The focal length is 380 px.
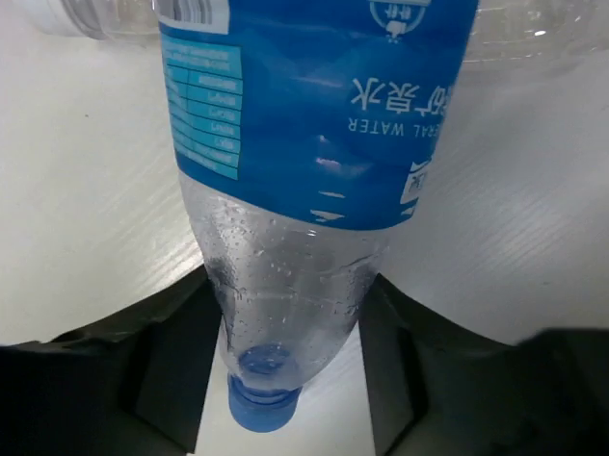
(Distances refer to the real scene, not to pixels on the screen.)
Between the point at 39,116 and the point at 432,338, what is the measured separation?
204mm

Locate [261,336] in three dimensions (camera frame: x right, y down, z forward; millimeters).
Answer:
(-15, 37, 128)

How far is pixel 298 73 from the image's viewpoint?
8.6 cm

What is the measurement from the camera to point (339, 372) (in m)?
0.182

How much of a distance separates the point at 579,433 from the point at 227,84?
88 millimetres

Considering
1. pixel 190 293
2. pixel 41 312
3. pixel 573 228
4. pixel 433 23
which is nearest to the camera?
pixel 433 23

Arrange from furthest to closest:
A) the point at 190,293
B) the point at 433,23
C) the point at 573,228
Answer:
the point at 573,228, the point at 190,293, the point at 433,23

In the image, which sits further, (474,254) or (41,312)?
(41,312)

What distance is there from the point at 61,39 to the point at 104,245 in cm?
10.0

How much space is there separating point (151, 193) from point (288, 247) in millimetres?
102

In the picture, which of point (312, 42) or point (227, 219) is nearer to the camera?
point (312, 42)

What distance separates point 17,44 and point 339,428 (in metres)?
0.243

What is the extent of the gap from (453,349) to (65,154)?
0.195 metres

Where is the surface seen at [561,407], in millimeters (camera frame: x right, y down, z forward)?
(24, 17, 35)

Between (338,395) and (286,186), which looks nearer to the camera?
(286,186)

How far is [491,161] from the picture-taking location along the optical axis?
16.4cm

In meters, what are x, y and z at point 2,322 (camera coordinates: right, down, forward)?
(-0.161, 0.051, 0.199)

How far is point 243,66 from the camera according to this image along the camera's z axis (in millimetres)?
87

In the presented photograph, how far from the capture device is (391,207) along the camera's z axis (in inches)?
4.05

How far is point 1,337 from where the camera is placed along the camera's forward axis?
0.200 metres

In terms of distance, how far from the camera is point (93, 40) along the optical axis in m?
0.177

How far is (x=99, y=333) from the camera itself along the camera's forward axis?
7.7 centimetres

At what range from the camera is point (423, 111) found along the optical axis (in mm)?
90
